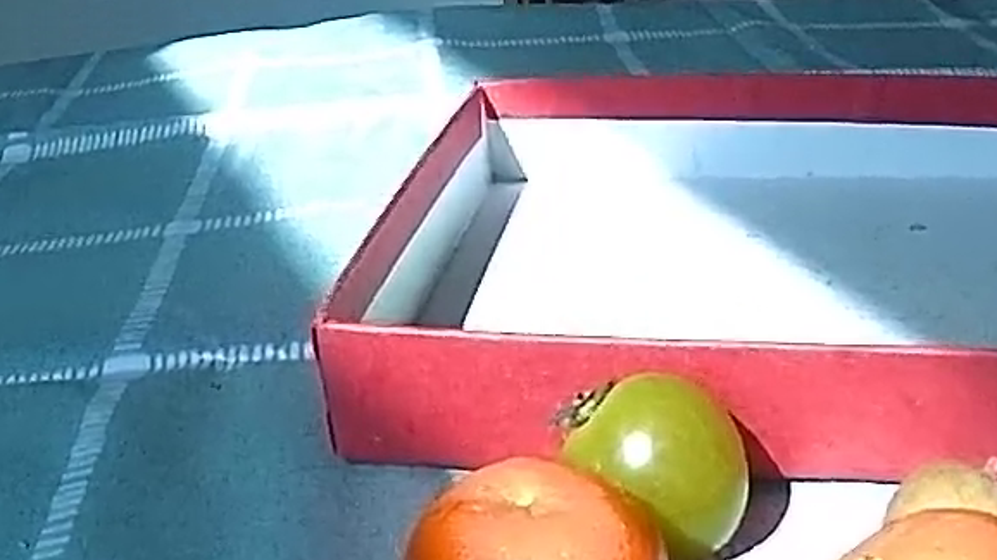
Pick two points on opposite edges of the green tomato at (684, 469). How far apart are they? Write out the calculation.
True size ≈ 3.6 cm
Edges: (592, 391), (740, 516)
Size in pixels = √((740 − 592)² + (516 − 391)²) = 194 px
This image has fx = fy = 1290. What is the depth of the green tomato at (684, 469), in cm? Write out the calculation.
Distance = focal length × true size ÷ size in pixels = 1290 × 3.6 ÷ 194 = 23.9 cm
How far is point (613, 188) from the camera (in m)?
0.412
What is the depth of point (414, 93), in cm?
54.3
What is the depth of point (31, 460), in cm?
29.2
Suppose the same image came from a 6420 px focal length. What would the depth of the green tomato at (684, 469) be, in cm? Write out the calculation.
Distance = focal length × true size ÷ size in pixels = 6420 × 3.6 ÷ 194 = 119.1 cm
